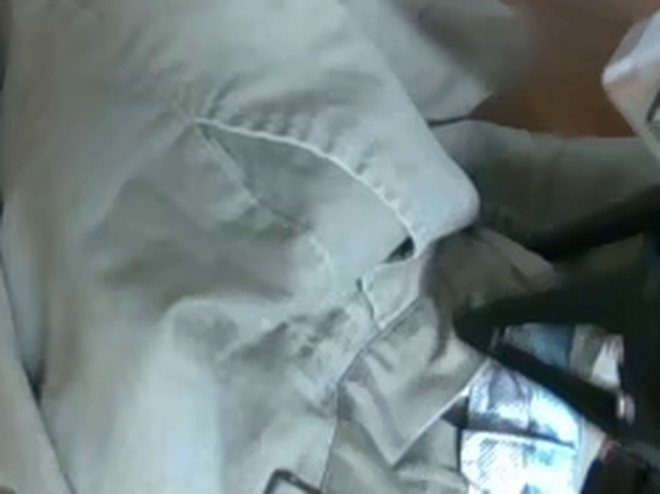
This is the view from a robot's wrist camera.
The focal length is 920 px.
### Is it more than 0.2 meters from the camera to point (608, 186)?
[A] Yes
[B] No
A

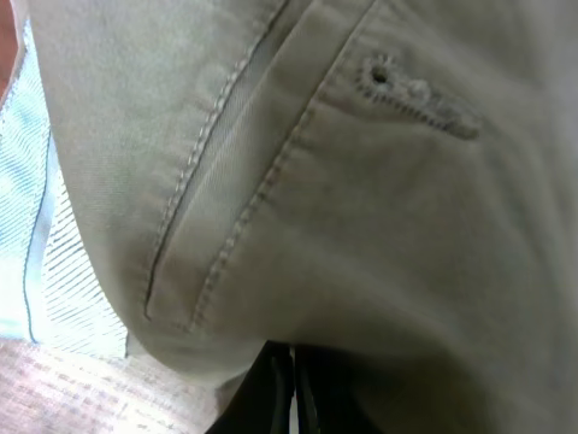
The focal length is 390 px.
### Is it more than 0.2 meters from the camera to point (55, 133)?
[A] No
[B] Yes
A

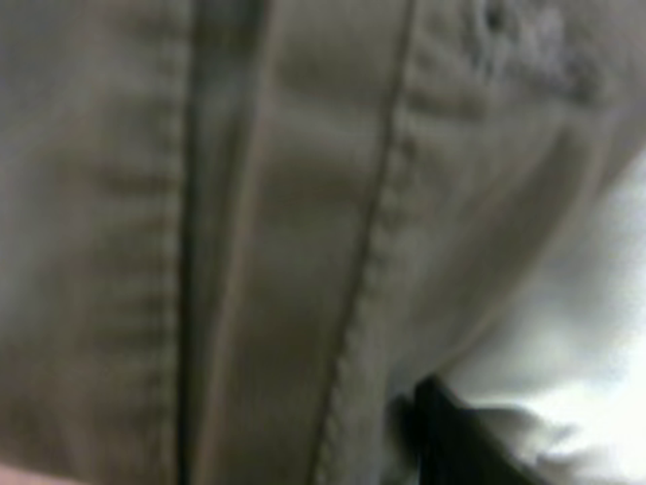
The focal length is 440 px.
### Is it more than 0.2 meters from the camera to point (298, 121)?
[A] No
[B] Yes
A

